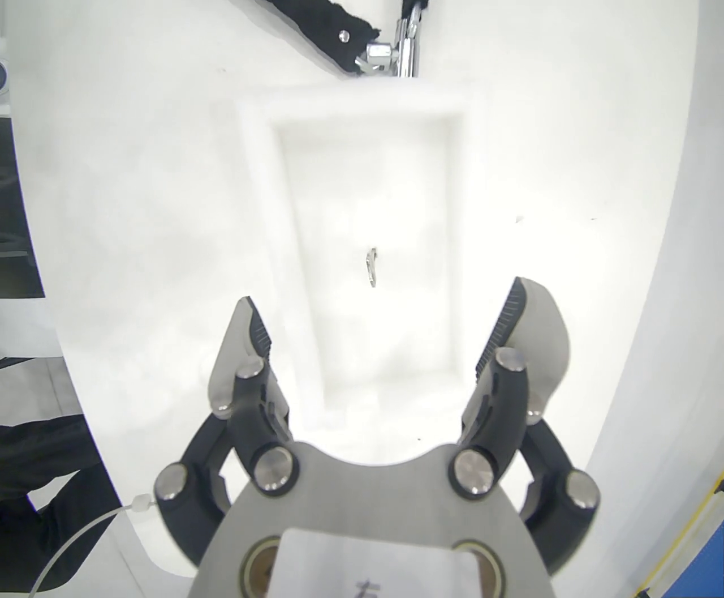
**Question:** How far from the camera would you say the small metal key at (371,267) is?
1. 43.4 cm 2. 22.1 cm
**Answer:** 2.

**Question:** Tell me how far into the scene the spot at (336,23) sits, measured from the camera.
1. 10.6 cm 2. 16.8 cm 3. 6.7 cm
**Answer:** 2.

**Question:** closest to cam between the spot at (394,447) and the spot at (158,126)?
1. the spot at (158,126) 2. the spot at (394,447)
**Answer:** 1.

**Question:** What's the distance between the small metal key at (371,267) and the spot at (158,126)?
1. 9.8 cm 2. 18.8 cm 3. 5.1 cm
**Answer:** 2.

